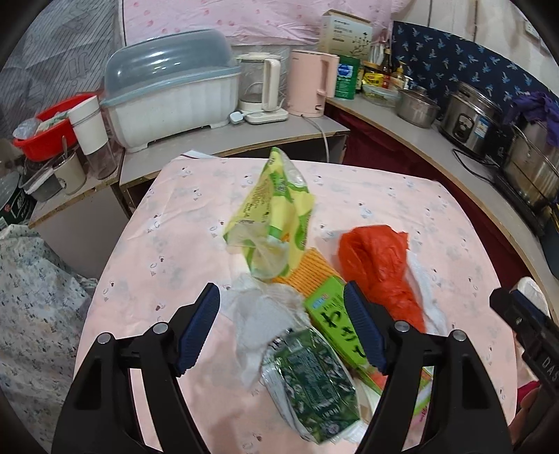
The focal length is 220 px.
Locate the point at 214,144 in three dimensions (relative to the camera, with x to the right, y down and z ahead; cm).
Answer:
(-17.0, -21.2, 50.9)

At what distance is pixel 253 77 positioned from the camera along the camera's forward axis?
21.34 inches

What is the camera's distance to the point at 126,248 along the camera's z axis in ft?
0.876

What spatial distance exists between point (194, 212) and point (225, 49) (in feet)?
1.693

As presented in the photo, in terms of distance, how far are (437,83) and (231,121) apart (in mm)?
1058

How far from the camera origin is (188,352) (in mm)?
65

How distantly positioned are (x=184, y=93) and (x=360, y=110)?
57.4 cm

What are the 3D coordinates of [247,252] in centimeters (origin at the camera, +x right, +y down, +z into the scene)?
(-3.9, 3.1, 25.4)

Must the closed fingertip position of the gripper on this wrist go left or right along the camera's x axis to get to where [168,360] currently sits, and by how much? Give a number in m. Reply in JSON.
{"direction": "left", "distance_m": 0.038}

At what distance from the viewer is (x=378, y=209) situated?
1.125 feet

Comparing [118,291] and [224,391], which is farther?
[118,291]

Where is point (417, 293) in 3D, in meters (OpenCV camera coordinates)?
(0.148, 0.073, 0.191)

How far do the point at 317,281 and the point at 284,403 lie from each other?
0.446 feet

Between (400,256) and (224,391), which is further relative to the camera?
(400,256)

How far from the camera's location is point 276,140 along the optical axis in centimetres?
54.5

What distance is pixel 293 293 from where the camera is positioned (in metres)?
0.212

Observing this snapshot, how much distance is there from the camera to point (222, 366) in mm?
180

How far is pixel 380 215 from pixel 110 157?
0.624 meters

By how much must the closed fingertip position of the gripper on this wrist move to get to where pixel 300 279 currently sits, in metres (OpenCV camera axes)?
(0.022, 0.022, 0.097)

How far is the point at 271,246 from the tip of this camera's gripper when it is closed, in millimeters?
61

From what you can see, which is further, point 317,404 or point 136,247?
point 136,247

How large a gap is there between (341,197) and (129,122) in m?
0.540

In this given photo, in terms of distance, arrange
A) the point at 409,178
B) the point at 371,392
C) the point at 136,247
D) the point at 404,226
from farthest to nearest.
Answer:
the point at 409,178, the point at 404,226, the point at 136,247, the point at 371,392

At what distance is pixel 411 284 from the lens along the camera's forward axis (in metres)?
0.198

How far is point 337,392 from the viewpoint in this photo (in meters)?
0.148

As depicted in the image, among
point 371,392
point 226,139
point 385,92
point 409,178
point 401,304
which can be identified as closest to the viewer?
point 371,392

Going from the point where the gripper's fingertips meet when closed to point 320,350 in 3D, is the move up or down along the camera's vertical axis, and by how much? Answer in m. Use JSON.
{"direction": "down", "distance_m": 0.080}
